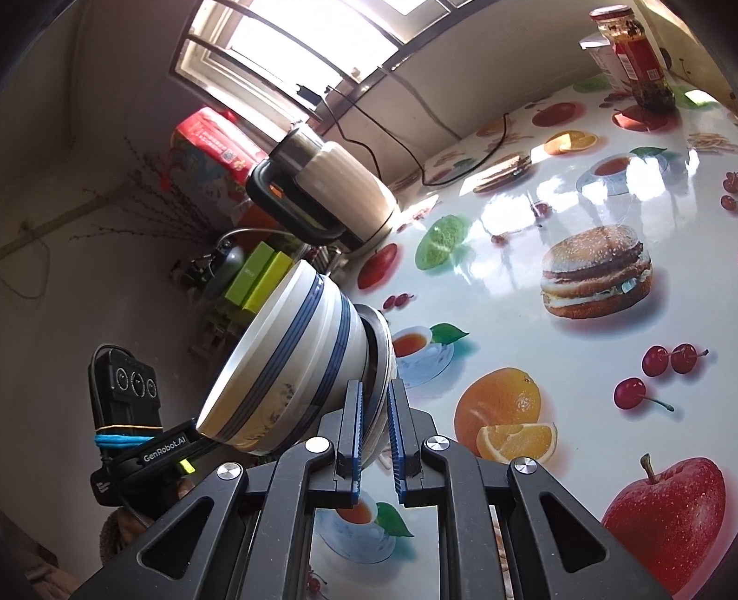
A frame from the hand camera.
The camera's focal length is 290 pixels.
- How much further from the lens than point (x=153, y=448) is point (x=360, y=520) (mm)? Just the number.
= 66
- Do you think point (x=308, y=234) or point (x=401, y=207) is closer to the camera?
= point (x=308, y=234)
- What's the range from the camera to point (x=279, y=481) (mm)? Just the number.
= 59
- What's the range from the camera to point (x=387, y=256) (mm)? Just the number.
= 415
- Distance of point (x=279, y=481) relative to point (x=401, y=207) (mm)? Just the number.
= 492
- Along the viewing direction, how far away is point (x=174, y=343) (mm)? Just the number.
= 934
